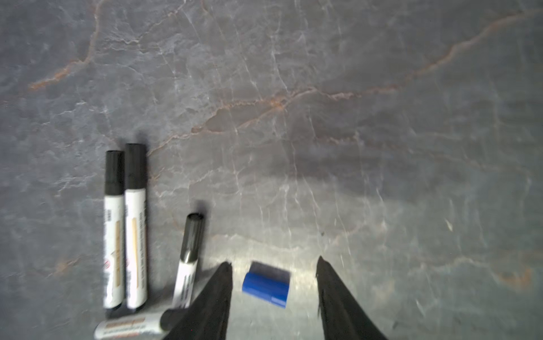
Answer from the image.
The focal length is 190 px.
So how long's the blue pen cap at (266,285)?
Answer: Around 3.5 cm.
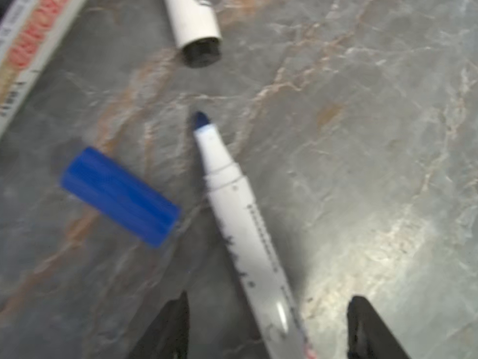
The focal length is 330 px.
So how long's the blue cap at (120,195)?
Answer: Around 3.5 cm.
